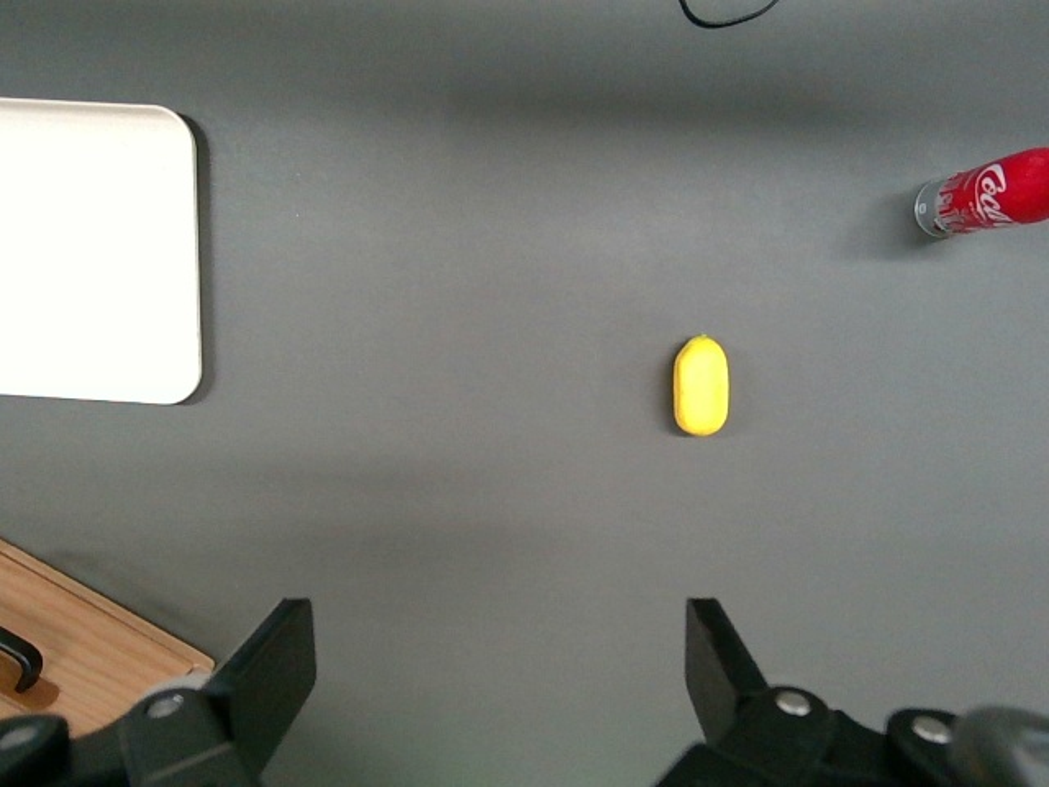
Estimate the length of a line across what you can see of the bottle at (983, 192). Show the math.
True size ≈ 4.4 cm
Opposite edges: (979, 168), (989, 226)
Size in the image = sqrt((989 - 979)^2 + (226 - 168)^2) = 59 px
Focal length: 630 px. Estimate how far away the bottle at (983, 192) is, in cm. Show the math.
Distance from the camera = focal length * true size / size in the image = 630 * 4.4 / 59 = 47.0 cm
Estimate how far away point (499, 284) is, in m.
0.57
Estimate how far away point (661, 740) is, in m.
0.64
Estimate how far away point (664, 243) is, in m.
0.56
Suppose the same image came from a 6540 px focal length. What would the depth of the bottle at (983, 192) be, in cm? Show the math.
Distance from the camera = focal length * true size / size in the image = 6540 * 4.4 / 59 = 487.7 cm
